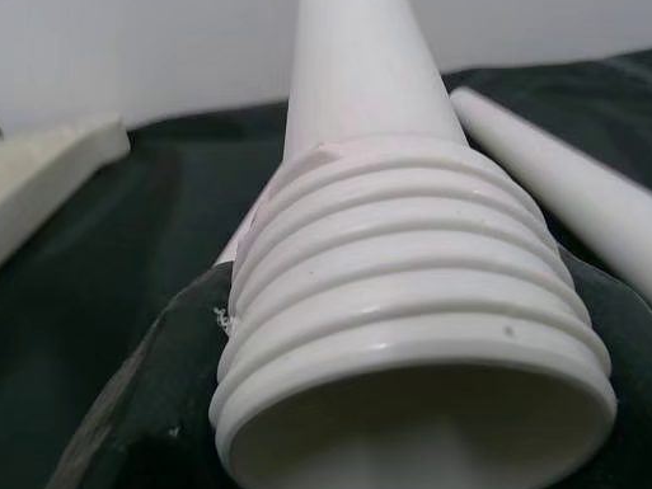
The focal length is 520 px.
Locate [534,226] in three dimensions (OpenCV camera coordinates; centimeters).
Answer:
(2.7, -0.2, 6.5)

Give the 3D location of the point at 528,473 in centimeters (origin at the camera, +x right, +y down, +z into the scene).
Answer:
(2.6, 2.9, 6.6)

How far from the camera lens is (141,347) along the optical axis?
0.217 feet

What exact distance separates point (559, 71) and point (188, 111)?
0.363m

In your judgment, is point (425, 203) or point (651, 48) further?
point (651, 48)

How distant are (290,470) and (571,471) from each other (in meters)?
0.035

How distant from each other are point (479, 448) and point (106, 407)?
4.8cm

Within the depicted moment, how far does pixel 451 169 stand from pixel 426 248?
1.5 cm

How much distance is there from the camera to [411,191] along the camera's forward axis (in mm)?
60

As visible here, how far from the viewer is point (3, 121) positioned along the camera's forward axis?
20.79 inches

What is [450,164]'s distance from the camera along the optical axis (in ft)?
0.211

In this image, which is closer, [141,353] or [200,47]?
[141,353]

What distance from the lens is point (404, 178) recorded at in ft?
0.200

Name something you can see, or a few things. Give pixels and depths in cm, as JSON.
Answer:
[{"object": "white tapered plastic leg", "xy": [408, 308], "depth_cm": 5.3}]

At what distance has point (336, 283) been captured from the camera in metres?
0.055

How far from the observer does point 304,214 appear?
6.2 centimetres

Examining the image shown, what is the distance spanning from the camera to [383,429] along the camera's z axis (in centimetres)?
7.4
